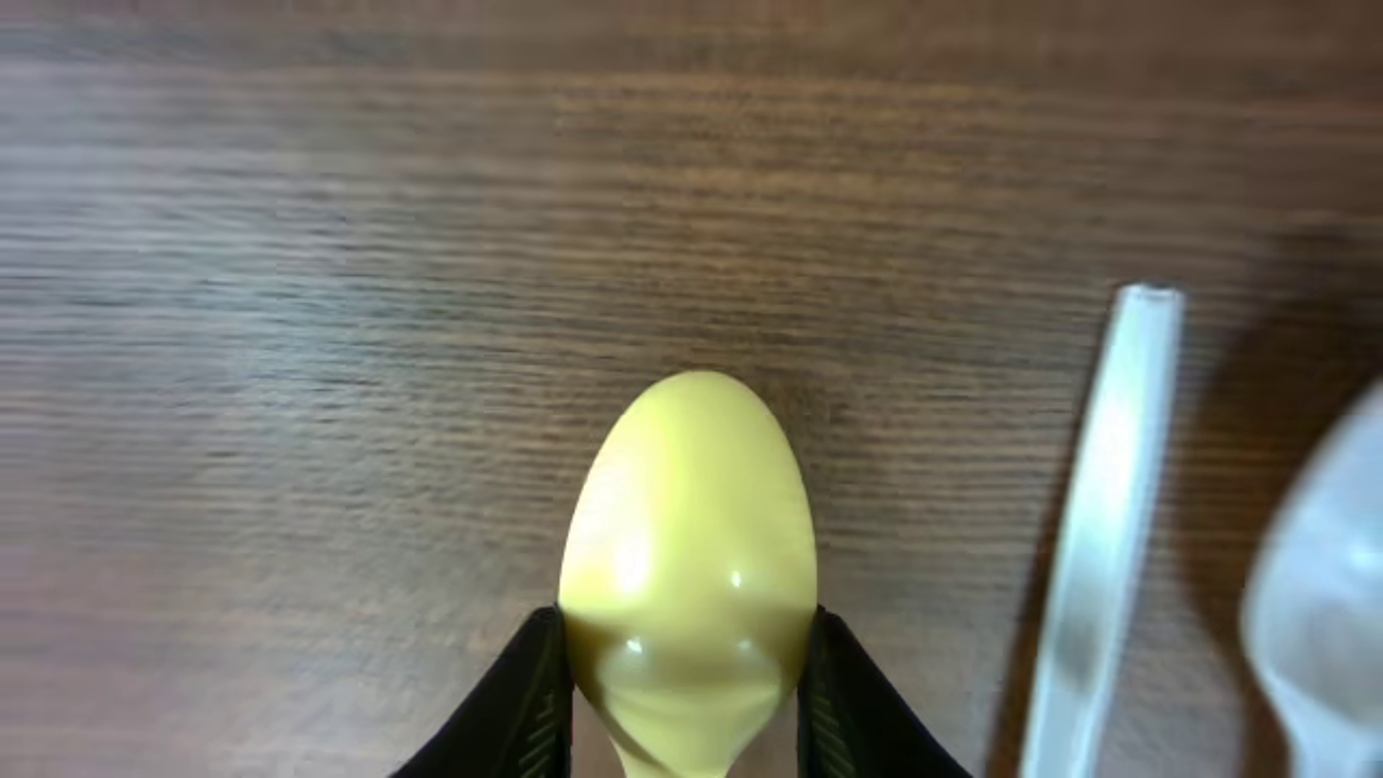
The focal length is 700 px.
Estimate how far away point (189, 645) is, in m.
0.119
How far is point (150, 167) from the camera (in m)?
0.110
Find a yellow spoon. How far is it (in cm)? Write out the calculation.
Pixel: (688, 562)
Endpoints: (562, 574), (815, 574)
Span in pixels = 815 - 562 = 253 px
Actual span ≈ 3.3 cm
Distance = focal length · actual span / span in pixels = 700 · 3.3 / 253 = 9.1 cm
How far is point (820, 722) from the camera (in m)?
0.079
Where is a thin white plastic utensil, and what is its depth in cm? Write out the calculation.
Pixel: (1111, 495)
Endpoints: (1061, 526), (1144, 542)
Span in pixels = √((1144 - 1061)² + (542 - 526)²) = 85 px
Actual span ≈ 1.3 cm
Distance = focal length · actual span / span in pixels = 700 · 1.3 / 85 = 10.7 cm
